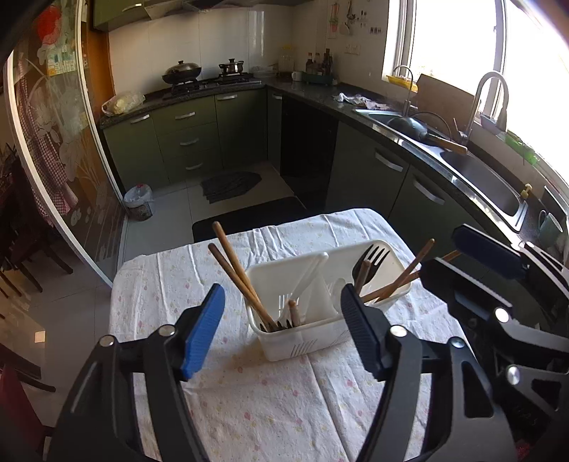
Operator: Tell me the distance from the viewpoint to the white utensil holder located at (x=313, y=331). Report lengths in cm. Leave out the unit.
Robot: 15.9
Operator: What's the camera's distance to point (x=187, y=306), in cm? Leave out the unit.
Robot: 31.1
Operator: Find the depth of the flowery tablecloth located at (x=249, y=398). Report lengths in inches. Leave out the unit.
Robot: 8.8
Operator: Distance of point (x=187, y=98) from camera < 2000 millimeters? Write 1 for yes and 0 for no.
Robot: 1
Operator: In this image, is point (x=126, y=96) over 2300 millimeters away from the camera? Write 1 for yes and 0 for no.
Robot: 0
